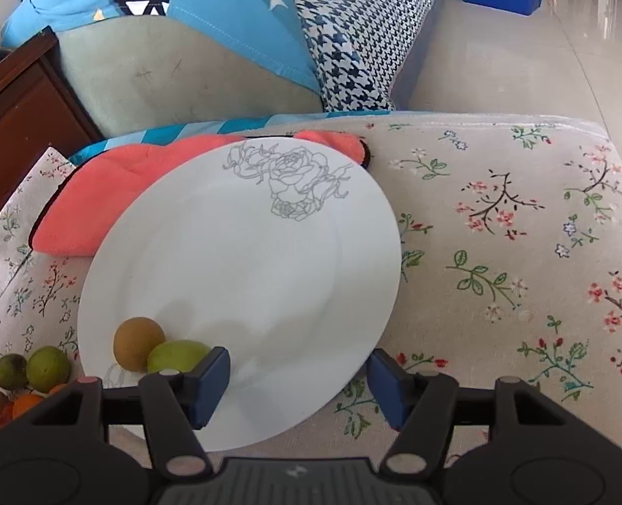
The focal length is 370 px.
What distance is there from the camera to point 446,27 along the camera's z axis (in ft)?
3.756

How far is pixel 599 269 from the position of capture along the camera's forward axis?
0.166 metres

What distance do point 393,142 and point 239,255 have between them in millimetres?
142

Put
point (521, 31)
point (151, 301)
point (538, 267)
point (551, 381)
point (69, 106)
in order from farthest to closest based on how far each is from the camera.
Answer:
point (521, 31) → point (69, 106) → point (151, 301) → point (538, 267) → point (551, 381)

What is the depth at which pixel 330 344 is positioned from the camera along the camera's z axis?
0.172m

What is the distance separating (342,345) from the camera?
0.553 feet

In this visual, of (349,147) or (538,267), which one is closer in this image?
(538,267)

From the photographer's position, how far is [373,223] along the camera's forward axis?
0.202 m

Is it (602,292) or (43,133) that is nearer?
(602,292)

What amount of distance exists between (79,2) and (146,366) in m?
0.381

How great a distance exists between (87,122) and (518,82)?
3.343ft

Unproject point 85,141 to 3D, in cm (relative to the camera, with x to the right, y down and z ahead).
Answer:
(-30.8, -15.6, 43.2)

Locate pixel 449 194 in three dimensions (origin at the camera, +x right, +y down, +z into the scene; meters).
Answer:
(0.088, -0.037, 0.224)

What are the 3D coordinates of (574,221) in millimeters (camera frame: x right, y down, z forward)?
(162, -21, 188)

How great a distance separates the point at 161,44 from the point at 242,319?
290 mm

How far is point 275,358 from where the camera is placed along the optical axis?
178mm

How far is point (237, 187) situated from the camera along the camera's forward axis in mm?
252

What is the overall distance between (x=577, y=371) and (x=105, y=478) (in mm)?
188

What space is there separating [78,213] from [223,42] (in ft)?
0.640

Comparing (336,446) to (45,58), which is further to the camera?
(45,58)

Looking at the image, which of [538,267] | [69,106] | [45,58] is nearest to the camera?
[538,267]

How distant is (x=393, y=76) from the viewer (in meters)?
0.619

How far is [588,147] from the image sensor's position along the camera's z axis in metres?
0.217
